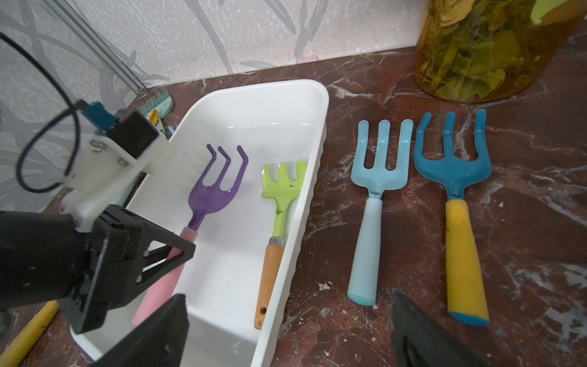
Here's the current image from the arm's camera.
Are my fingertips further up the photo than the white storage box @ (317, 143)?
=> no
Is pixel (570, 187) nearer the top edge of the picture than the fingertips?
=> yes
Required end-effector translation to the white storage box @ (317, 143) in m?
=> right: 0.032 meters, up: 0.024 meters and forward: 0.164 meters
